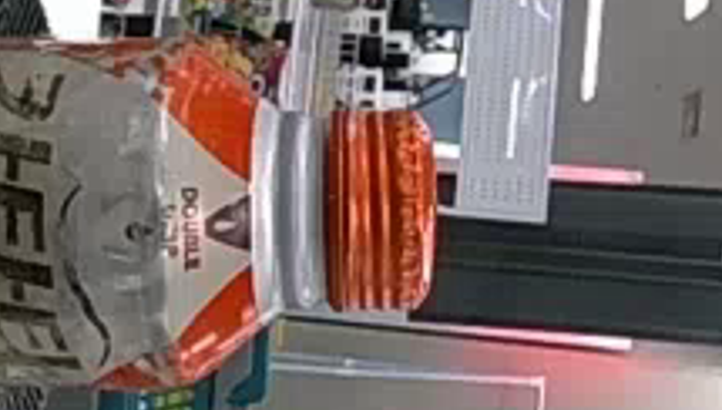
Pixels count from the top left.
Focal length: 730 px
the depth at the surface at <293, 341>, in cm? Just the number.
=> 235
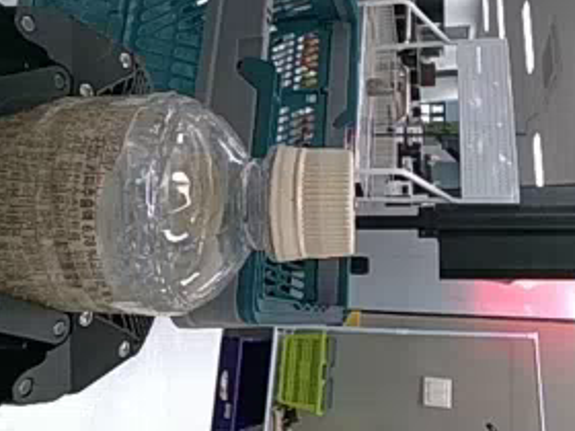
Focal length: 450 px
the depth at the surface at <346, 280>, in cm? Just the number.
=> 57
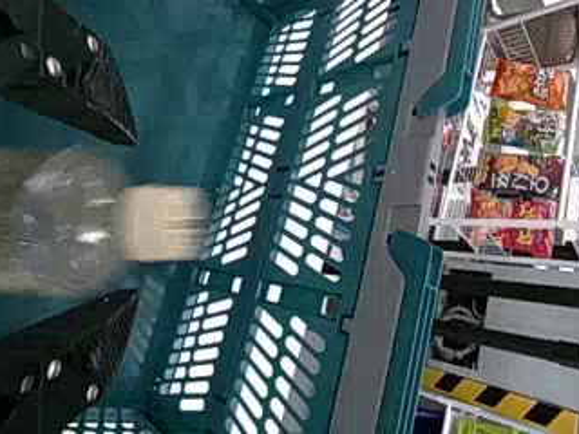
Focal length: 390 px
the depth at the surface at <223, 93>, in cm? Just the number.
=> 41
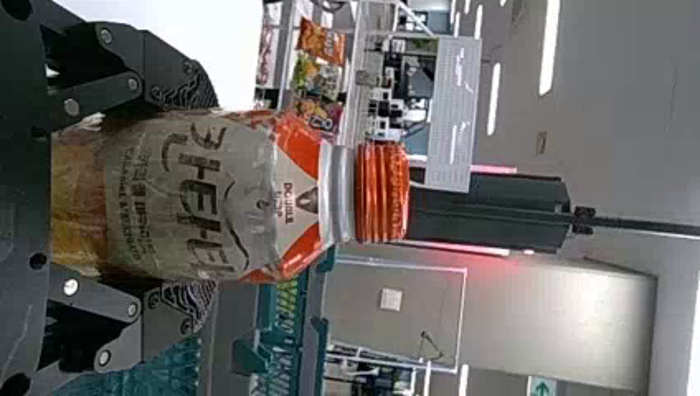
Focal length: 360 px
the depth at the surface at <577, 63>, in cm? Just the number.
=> 350
